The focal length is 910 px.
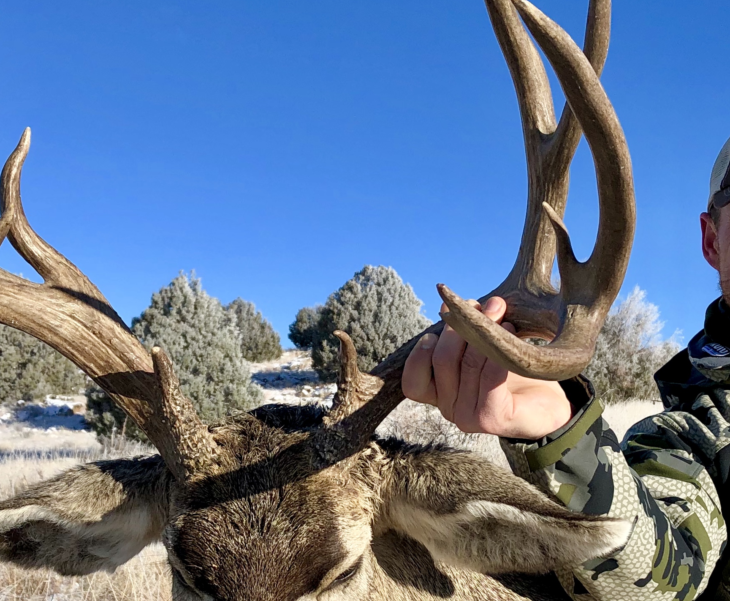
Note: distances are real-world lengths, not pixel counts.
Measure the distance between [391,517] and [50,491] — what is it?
1047 mm

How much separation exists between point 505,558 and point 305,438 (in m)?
0.66

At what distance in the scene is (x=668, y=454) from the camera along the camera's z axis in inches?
116

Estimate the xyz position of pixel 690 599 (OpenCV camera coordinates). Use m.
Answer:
(0.97, 0.89, 2.63)

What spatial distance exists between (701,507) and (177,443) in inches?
64.3

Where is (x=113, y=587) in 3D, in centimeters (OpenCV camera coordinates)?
(-206, 235, 726)

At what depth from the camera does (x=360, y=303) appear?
23.5 m

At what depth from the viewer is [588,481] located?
2.39 meters

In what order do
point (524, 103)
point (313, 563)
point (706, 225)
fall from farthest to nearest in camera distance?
point (706, 225) → point (524, 103) → point (313, 563)

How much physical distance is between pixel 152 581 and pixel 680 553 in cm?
565

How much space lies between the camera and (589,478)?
7.84 feet

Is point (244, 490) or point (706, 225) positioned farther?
point (706, 225)

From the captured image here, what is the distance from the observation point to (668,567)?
252cm

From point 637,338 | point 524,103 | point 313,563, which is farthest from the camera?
point 637,338

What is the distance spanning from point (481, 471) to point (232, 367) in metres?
16.1

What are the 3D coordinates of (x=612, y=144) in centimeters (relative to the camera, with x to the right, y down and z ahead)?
(58, -36, 216)

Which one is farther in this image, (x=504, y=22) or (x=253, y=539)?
(x=504, y=22)

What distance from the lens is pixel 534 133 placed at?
122 inches

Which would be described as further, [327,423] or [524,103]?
[524,103]

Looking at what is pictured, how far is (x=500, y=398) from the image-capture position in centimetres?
227

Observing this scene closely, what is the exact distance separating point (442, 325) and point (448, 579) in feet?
2.77

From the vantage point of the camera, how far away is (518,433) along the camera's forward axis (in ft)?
7.76

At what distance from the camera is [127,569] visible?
7.64 metres
